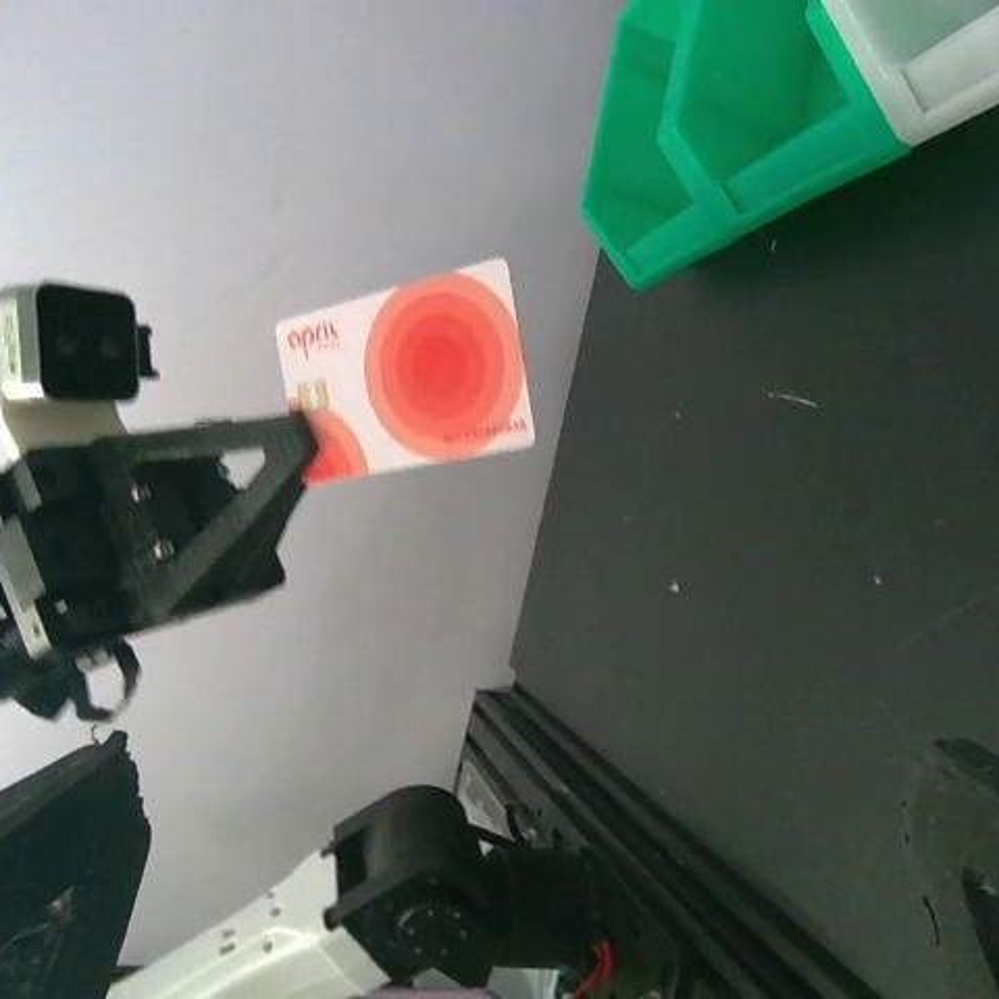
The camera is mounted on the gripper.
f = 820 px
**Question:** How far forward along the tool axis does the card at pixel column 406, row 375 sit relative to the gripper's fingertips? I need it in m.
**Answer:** 0.161 meters

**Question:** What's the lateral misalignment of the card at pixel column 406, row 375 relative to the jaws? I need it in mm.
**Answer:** Left 34 millimeters

